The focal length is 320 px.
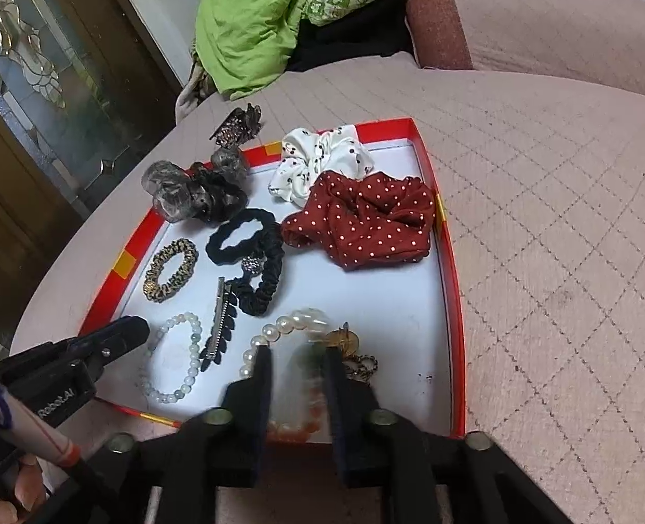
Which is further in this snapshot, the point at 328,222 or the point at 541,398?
the point at 328,222

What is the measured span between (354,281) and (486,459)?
0.442ft

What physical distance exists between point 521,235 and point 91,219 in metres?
0.657

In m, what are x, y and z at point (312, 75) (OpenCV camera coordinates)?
(-0.012, -0.341, 0.512)

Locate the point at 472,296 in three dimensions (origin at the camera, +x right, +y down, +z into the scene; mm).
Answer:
(85, 19, 165)

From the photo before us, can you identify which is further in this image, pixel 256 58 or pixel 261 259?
pixel 256 58

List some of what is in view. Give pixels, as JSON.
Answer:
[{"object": "pearl bracelet", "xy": [285, 325]}]

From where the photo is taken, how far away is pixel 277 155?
1.014 feet

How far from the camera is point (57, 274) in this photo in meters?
0.397

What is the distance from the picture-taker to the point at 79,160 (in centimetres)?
71.4

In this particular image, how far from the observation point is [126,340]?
161mm

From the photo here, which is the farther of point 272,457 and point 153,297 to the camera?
point 153,297

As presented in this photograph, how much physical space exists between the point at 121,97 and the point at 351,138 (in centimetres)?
96.4

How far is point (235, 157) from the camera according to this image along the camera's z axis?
0.837 feet

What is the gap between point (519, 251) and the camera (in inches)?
6.82

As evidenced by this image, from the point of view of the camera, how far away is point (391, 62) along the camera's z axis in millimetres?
485

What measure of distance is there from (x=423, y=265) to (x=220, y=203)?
0.168m

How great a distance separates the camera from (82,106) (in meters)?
0.682
